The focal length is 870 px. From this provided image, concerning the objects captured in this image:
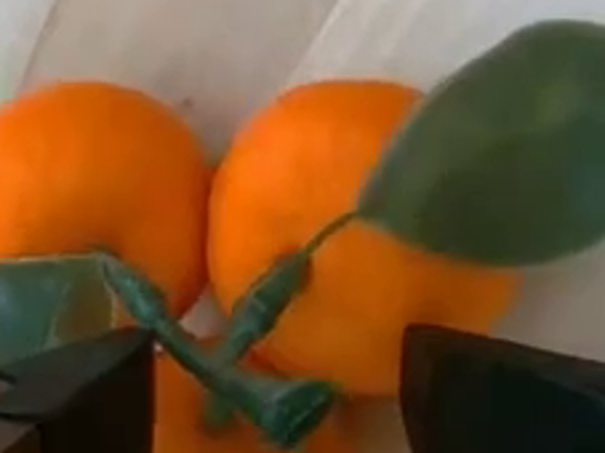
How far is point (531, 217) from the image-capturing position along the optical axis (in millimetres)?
106

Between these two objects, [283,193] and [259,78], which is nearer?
[283,193]

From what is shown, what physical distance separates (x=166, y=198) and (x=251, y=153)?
0.65 inches

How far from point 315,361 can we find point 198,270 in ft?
0.08

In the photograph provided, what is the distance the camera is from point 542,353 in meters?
0.09

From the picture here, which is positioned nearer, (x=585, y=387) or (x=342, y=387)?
(x=585, y=387)

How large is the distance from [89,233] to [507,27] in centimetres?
6.9

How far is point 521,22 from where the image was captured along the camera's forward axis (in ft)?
0.43

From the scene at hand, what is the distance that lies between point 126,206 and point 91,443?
0.185 feet

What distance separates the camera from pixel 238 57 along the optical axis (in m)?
0.15

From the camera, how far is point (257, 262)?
11.8cm

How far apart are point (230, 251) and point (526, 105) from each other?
0.146ft

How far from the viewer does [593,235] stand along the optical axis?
4.33 inches

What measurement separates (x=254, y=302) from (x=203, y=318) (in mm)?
28

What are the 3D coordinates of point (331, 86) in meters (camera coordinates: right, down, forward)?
(0.004, -0.019, 0.118)

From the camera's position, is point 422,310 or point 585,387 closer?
point 585,387

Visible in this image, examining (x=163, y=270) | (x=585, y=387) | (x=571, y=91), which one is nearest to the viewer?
(x=585, y=387)

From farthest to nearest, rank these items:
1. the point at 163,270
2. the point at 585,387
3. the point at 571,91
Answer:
the point at 163,270 → the point at 571,91 → the point at 585,387

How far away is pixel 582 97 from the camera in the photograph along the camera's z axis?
10.2 cm

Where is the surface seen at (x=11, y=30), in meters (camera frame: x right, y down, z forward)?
(-0.056, -0.038, 0.161)

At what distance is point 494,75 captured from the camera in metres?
0.10

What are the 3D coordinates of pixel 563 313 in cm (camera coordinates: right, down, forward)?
(3.8, 1.3, 13.4)

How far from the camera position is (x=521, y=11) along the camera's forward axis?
0.432 ft
